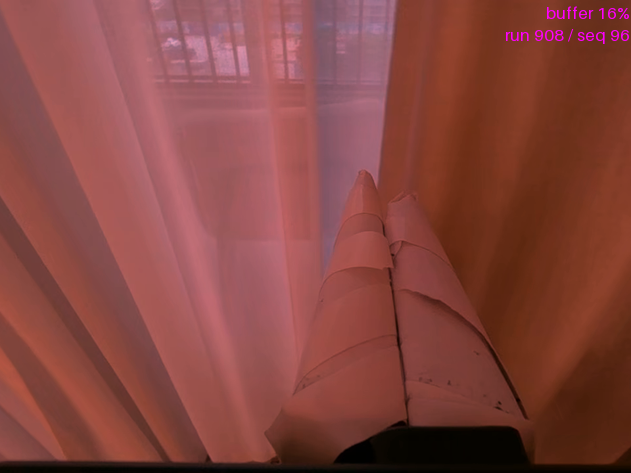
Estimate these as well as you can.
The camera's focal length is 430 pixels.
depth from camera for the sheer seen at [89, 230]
57.2 centimetres
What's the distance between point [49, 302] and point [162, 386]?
31.2 centimetres
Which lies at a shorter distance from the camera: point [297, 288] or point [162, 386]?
point [297, 288]
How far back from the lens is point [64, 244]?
57.0 centimetres
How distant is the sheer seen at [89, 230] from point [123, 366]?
29.6 centimetres
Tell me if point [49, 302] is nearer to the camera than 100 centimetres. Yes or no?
yes
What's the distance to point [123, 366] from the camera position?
75.2 centimetres
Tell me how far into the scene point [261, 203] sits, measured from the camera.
59.4 centimetres
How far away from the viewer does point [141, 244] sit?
61.2 centimetres
